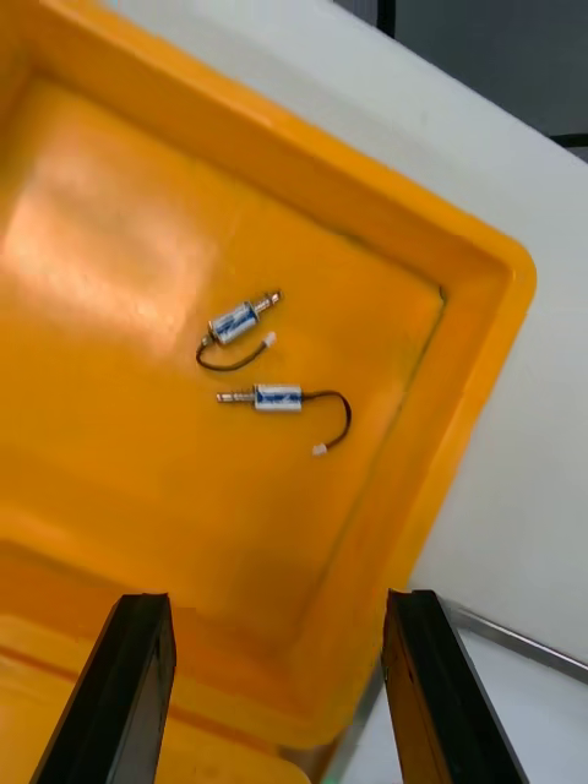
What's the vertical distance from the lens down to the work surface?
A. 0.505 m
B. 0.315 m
B
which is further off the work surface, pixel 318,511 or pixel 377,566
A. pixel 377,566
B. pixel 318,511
A
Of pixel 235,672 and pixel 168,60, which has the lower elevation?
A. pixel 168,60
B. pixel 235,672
B
